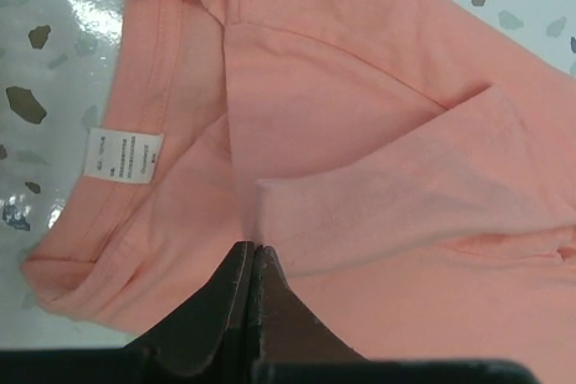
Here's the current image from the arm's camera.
> Across, is the small white label bigger than 60 millimetres?
No
> How far away from the viewer does the cloth @ column 453, row 200 sit in mm? Tell me briefly.
About 261 millimetres from the camera.
> Could you tell me how far apart the small white label @ column 122, row 157 and the cloth @ column 453, row 200 really are in mm? Answer in a sentence.
That's roughly 175 millimetres.
